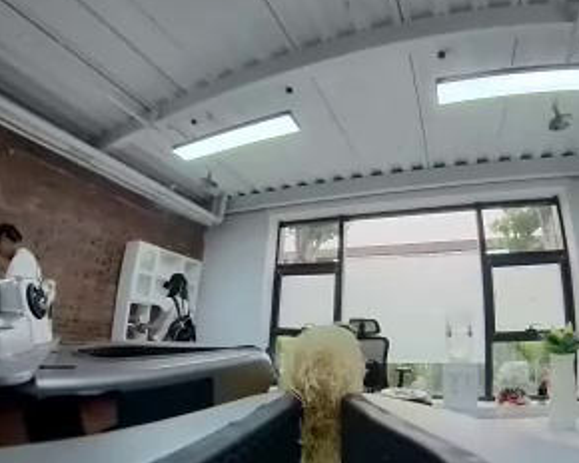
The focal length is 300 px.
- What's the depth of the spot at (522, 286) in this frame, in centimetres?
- 266.8cm
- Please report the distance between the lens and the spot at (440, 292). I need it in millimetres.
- 3093mm
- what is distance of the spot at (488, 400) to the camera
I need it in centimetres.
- 245.1cm
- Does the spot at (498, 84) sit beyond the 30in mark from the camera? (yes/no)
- Yes
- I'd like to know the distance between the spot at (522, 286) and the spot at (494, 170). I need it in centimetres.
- 132.1cm
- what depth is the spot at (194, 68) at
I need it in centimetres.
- 216.6cm
